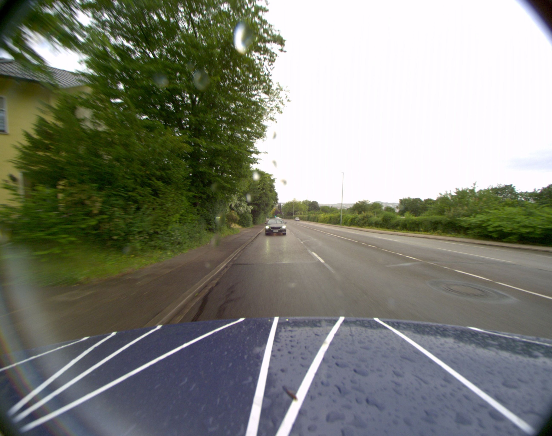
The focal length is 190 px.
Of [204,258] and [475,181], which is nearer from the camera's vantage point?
[204,258]

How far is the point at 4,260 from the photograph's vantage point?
4.17 metres

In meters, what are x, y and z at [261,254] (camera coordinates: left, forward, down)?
(0.71, 8.78, 1.54)

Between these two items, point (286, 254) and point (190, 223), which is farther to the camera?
point (190, 223)

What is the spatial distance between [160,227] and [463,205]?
26.3 metres

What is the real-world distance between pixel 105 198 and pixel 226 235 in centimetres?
977

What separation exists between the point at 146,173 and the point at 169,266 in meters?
2.94

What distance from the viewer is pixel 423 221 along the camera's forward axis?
1927 centimetres

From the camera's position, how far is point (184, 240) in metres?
7.96

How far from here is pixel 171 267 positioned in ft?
19.7

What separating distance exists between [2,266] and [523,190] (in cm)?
10511

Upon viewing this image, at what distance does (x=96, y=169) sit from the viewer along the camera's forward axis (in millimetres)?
4935

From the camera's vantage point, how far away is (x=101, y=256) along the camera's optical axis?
18.1 feet

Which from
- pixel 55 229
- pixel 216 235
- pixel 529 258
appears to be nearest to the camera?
pixel 55 229

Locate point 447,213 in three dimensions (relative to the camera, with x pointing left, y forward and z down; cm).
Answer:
(-1531, 1745, -56)

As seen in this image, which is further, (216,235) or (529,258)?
(216,235)

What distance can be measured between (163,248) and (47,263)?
256 centimetres

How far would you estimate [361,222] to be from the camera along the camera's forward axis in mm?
30367

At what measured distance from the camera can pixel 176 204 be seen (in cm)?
721

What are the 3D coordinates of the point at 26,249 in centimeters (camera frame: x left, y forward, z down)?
(593, 460, 69)

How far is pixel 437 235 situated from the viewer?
15936 mm

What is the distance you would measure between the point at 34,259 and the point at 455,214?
941 inches

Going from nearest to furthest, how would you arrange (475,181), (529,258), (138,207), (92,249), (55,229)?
1. (55,229)
2. (92,249)
3. (138,207)
4. (529,258)
5. (475,181)
